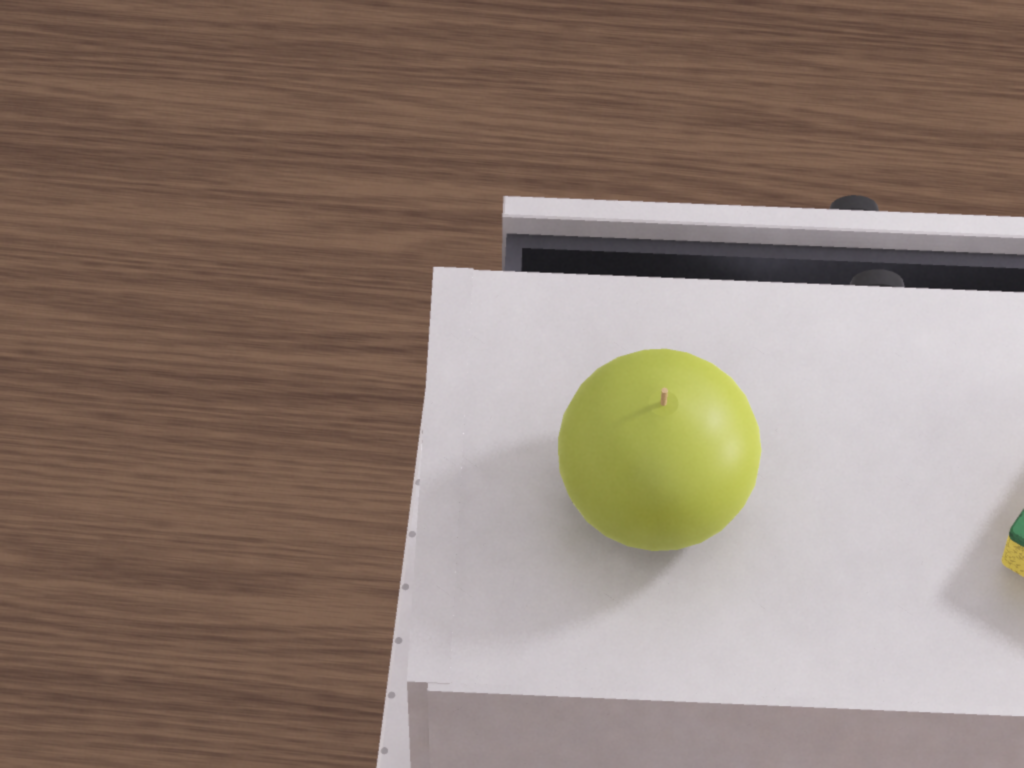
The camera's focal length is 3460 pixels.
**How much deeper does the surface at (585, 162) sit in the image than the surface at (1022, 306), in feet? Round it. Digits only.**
5

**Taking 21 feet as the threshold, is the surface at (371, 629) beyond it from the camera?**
no

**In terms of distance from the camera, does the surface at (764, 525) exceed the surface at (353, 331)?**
no

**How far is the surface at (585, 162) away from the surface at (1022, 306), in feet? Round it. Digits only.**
5

